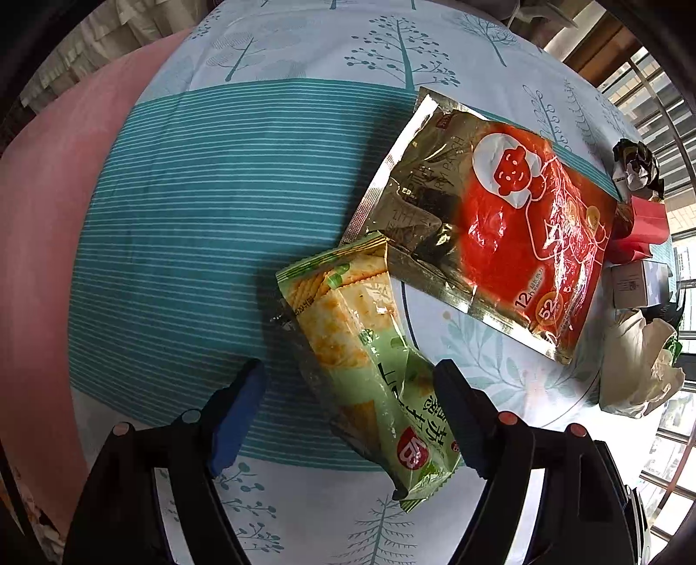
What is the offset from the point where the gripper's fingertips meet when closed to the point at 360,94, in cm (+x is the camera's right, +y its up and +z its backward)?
(0.8, 16.0, -0.3)

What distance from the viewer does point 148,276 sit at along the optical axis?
0.119m

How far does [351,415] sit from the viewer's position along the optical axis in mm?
93

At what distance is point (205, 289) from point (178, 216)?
0.153ft

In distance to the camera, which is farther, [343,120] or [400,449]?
[343,120]

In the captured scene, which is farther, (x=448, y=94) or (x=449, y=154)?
(x=448, y=94)

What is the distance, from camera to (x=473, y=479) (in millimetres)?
120

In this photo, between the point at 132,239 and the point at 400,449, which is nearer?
the point at 400,449

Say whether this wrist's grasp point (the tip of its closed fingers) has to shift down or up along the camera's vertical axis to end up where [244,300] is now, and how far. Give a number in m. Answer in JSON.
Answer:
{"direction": "up", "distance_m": 0.032}

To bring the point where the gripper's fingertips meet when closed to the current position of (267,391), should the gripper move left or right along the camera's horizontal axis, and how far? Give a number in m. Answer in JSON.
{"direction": "left", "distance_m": 0.038}

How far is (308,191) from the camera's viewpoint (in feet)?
0.414

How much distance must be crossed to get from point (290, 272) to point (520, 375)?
13.6cm

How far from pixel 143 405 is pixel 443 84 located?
0.943ft

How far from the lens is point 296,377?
0.393ft

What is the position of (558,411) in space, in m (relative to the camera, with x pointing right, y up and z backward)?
(0.143, -0.079, -0.126)

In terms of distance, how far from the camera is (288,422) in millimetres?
118

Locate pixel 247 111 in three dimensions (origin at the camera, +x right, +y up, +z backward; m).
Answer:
(-0.062, 0.113, -0.128)

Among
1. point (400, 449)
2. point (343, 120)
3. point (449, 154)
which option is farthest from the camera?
point (343, 120)

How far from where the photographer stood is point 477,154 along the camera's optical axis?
103 millimetres

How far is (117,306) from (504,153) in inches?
8.93

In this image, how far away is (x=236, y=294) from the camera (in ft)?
0.397

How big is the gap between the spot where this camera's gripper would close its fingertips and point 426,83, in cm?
19.0

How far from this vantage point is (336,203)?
12.7 centimetres

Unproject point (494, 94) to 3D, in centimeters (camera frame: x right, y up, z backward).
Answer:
(11.5, 15.6, -14.1)

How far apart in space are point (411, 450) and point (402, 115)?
0.569ft

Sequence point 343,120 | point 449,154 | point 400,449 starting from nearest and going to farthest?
point 400,449 → point 449,154 → point 343,120

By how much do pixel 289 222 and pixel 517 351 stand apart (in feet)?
0.461
